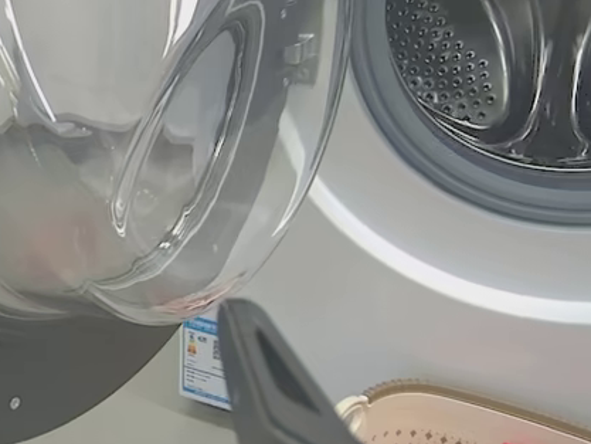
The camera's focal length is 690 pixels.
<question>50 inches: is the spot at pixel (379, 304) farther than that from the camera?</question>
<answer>no</answer>
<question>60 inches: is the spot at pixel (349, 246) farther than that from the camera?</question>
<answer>no</answer>
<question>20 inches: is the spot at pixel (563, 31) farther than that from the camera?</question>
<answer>yes</answer>
